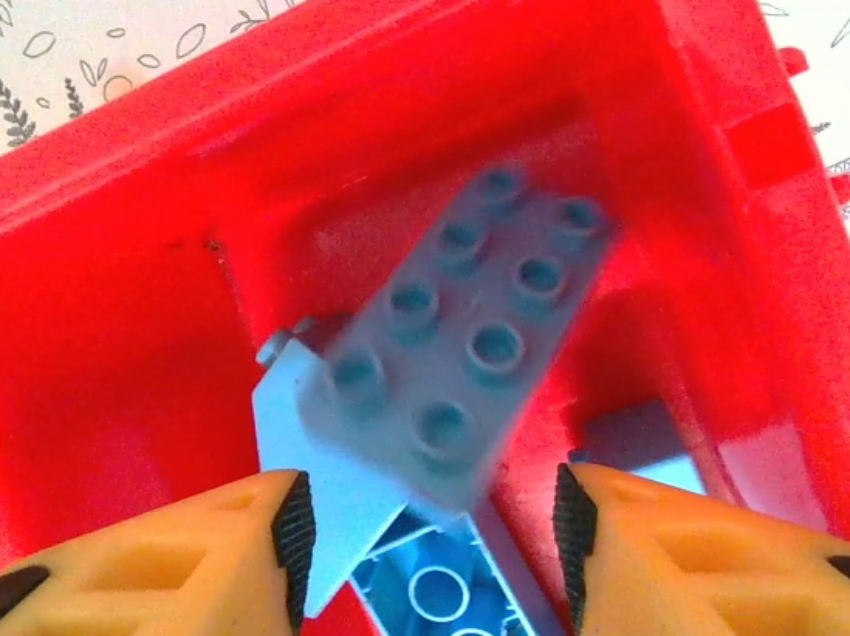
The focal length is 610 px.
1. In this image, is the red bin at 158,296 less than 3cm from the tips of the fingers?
Nope.
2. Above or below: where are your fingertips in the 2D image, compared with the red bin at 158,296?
Below.
